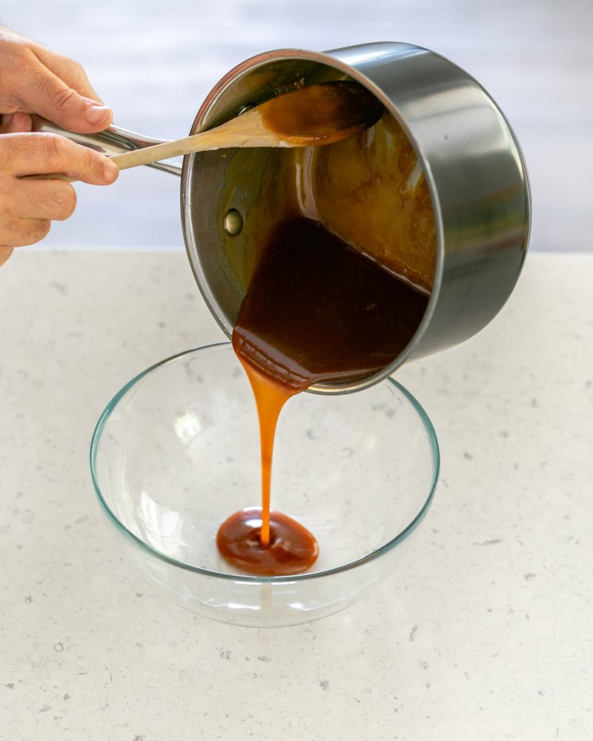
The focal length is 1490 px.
- Please tell me the depth of the spot at pixel 469,410 as seen from the camera. (in cm) Use a full sentence.
- Seen from the camera, the spot at pixel 469,410 lies at a depth of 95.2 cm.
- quick check: the wooden spoon @ 272,124 or the glass mixing bowl closer to cam? Use a full sentence.
- Out of the wooden spoon @ 272,124 and the glass mixing bowl, closest to the camera is the wooden spoon.
- What is the direct line distance between the wooden spoon @ 272,124 and the glass mixing bowl @ 218,476? (in cm) Use a full sentence.
- Taking depth into account, the wooden spoon @ 272,124 and the glass mixing bowl @ 218,476 are 24.1 cm apart.
